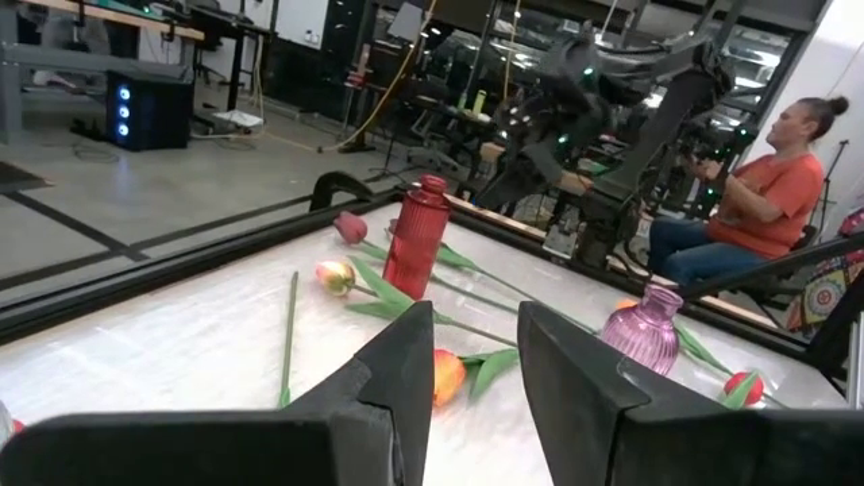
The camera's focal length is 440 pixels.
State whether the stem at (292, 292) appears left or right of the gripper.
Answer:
It's left for the stem at (292, 292).
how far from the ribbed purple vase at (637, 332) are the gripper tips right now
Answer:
roughly 29.2 centimetres
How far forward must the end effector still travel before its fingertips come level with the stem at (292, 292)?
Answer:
29.7 centimetres from the fingertips.
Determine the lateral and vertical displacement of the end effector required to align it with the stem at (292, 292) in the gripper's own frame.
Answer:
Move 15.5 centimetres left and 13.5 centimetres down.
